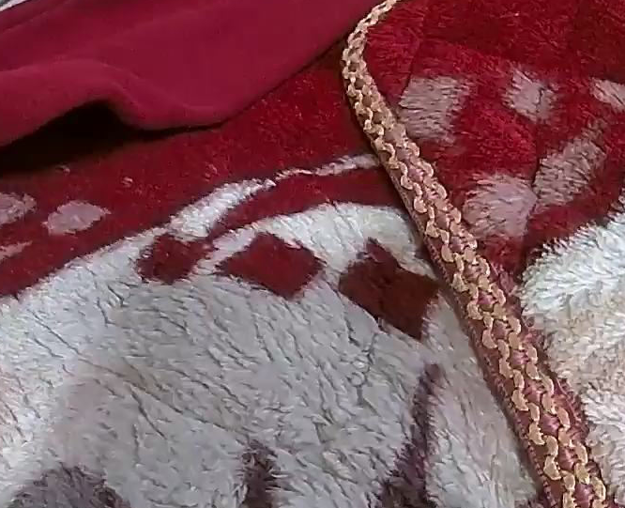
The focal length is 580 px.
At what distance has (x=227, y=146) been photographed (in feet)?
0.63

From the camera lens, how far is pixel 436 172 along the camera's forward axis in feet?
0.55

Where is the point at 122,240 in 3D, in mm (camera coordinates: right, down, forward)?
(-52, -4, 155)

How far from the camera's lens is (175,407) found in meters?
0.12

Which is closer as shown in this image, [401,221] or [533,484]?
[533,484]

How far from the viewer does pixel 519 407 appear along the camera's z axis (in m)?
0.13

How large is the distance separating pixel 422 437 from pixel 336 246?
0.06 metres

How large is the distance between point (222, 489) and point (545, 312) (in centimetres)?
8.7

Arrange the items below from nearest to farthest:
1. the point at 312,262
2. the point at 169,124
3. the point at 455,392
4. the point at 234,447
the point at 234,447
the point at 455,392
the point at 312,262
the point at 169,124

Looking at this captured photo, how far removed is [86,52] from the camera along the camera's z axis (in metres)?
0.18

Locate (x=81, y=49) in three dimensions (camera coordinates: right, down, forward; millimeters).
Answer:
(-76, -74, 182)

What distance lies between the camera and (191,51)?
19.6cm

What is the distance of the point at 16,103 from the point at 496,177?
0.449 ft

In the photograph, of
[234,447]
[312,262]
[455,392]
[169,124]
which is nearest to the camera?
[234,447]

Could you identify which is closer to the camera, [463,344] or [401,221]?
[463,344]

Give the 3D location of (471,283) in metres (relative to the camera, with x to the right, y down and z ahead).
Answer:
(0.042, 0.006, 0.147)

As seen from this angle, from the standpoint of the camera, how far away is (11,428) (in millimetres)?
105

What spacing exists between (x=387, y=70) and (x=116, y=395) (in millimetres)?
137

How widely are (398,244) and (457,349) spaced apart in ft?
0.12

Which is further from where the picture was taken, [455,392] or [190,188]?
[190,188]

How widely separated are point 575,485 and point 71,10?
0.705 feet

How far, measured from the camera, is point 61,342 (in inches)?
4.92

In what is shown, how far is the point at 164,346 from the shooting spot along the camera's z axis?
0.419 feet
